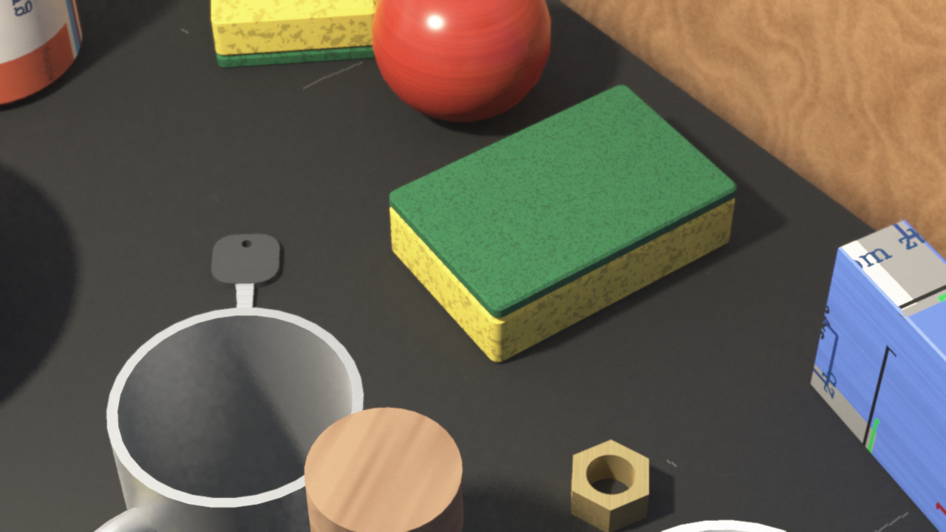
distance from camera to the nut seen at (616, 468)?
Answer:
24.5 inches
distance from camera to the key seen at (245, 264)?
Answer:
27.4 inches
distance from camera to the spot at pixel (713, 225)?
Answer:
27.1 inches
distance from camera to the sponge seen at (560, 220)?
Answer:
26.4 inches
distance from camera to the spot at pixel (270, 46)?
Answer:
30.4 inches
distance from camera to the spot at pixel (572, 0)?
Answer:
50.8 inches
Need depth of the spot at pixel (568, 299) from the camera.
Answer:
26.1 inches
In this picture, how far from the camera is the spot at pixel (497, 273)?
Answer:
25.7 inches
